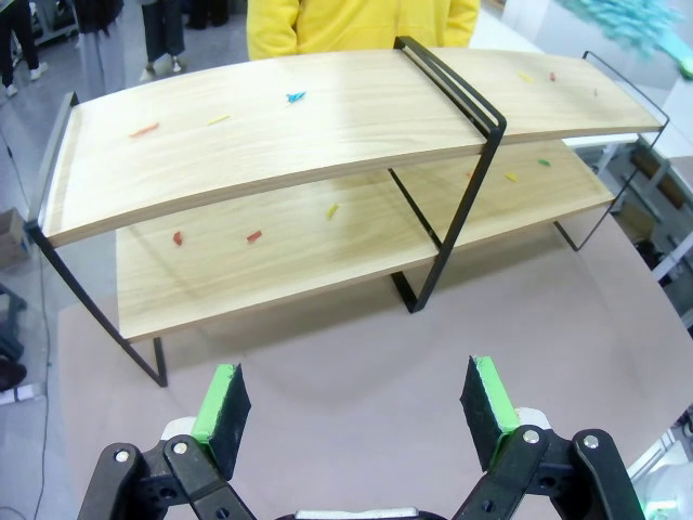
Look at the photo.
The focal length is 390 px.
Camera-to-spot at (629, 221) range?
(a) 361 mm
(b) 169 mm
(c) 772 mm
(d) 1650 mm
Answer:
(d) 1650 mm
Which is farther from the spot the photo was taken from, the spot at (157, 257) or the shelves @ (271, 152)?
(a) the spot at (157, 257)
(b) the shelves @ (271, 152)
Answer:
(a) the spot at (157, 257)
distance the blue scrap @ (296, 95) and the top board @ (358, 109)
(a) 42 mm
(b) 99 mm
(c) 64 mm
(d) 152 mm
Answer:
(c) 64 mm
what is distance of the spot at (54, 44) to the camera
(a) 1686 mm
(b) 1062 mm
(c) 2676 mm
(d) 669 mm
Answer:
(c) 2676 mm
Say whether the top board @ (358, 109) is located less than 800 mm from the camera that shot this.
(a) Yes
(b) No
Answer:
(a) Yes
